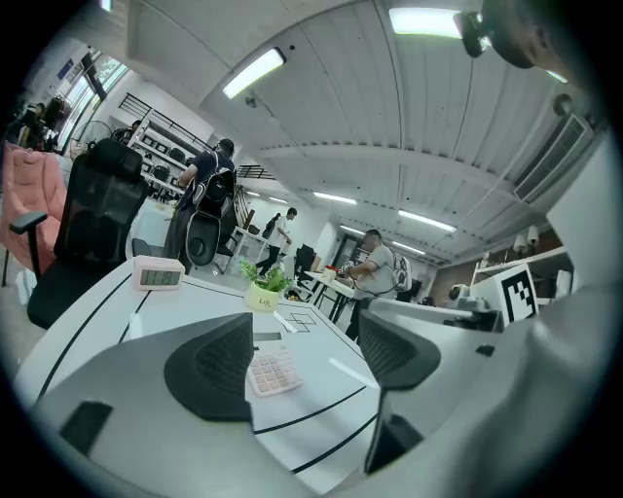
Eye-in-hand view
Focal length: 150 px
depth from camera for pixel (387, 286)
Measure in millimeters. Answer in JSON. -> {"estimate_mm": 1306}
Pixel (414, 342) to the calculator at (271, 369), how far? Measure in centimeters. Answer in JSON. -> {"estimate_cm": 33.5}
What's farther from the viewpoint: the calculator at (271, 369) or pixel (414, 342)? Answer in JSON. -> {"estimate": "calculator at (271, 369)"}
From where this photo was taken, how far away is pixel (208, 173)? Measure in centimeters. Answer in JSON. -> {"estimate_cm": 99.6}
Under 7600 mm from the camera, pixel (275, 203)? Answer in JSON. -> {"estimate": true}
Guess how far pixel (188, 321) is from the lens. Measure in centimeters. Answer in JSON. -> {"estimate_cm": 25.7}
